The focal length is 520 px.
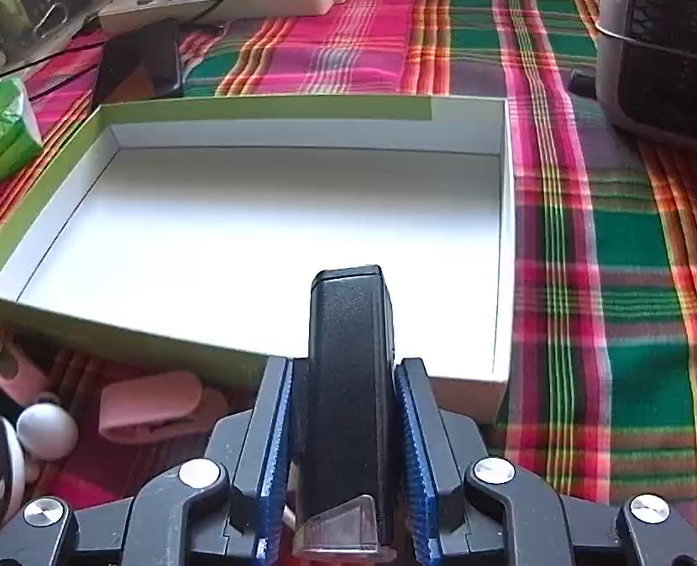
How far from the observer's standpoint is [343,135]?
26.7 centimetres

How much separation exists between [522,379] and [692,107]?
17.1 cm

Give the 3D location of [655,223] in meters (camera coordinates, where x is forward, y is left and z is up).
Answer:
(0.217, -0.148, 0.026)

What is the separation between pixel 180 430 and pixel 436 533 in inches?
5.37

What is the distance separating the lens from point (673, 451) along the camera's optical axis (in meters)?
0.154

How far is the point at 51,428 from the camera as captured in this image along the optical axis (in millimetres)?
172

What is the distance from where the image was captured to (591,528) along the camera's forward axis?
68mm

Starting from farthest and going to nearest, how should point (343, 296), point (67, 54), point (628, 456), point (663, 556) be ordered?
point (67, 54)
point (628, 456)
point (343, 296)
point (663, 556)

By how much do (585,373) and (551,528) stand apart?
12.9 centimetres

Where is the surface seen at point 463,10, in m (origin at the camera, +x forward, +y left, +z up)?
(0.377, -0.096, 0.223)

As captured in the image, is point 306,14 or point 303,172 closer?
point 303,172

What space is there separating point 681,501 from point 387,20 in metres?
0.381

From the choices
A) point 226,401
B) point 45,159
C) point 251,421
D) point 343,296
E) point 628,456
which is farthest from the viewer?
point 45,159

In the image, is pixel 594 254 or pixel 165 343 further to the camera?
pixel 594 254

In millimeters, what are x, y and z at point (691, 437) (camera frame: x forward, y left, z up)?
(155, -127, -60)

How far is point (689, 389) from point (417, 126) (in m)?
0.178

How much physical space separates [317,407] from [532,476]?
4.6 cm

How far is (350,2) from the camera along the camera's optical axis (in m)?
0.410

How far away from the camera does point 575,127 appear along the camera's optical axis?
0.872ft

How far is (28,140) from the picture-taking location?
1.018ft

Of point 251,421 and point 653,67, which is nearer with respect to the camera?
point 251,421

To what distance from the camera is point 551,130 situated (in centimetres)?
26.7

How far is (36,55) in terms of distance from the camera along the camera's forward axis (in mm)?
472
